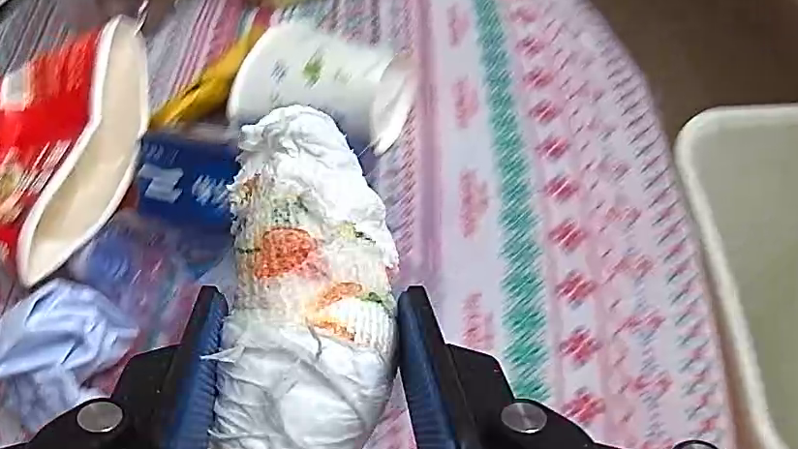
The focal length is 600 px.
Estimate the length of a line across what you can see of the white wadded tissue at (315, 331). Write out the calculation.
Physical size ~ 3.1 cm
Edges: (225, 324), (393, 338)
Apparent size = sqrt((393 - 225)**2 + (338 - 324)**2) = 169 px
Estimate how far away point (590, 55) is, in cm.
35.2
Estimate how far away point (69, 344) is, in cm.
20.6
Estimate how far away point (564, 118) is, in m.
0.32
